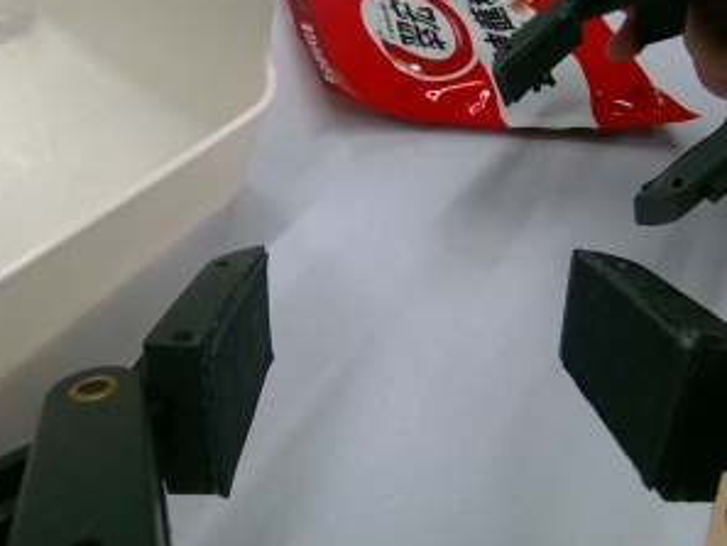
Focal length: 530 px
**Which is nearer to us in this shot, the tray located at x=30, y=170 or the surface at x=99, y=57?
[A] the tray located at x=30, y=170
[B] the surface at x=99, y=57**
[A]

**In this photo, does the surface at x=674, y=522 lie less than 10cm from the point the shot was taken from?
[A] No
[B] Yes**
[A]

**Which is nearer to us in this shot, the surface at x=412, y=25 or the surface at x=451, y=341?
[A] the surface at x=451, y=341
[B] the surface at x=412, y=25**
[A]

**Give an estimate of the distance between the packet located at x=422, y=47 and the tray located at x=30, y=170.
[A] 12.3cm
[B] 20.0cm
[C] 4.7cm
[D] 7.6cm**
[B]

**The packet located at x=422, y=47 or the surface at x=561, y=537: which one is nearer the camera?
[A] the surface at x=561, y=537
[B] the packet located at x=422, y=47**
[A]

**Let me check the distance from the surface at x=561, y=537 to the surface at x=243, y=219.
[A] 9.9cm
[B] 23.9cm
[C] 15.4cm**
[C]

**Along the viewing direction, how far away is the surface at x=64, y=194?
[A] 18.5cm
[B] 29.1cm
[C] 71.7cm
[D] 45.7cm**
[A]

